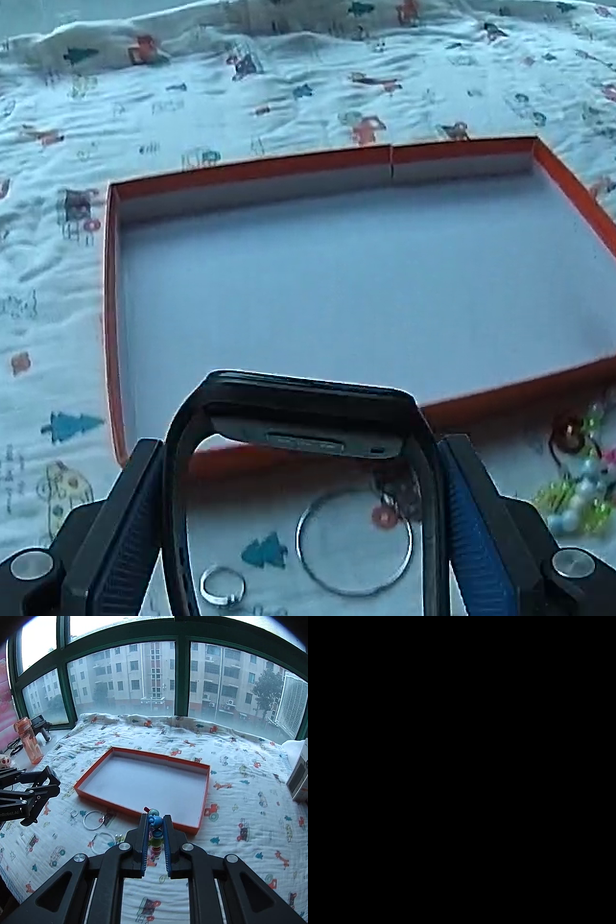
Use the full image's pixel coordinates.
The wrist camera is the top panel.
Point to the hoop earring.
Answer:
(352, 545)

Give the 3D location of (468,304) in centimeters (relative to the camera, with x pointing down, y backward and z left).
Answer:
(-0.2, -32.2, -8.9)

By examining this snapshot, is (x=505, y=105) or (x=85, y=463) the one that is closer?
(x=85, y=463)

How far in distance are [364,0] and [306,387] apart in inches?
21.02

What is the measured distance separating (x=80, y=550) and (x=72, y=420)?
0.204 metres

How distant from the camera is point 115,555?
8.2cm

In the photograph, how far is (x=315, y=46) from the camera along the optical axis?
1.667 ft

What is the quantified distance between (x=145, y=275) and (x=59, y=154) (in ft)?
0.491

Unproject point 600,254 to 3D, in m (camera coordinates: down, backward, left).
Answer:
(-0.033, -0.345, -0.189)

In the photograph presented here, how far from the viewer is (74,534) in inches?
3.36

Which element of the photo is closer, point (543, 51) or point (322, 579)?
point (322, 579)

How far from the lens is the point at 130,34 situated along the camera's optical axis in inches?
19.22

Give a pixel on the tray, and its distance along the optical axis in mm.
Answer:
(609, 224), 334 mm

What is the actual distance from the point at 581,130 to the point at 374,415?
44.6cm

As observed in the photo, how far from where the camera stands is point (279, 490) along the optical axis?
248 mm

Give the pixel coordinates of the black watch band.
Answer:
(302, 598)

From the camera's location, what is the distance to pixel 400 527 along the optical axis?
0.237 metres

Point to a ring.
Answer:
(223, 583)

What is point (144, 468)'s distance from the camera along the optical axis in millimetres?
107

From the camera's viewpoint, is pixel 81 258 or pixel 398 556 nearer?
pixel 398 556

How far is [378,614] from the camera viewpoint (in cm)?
21.2
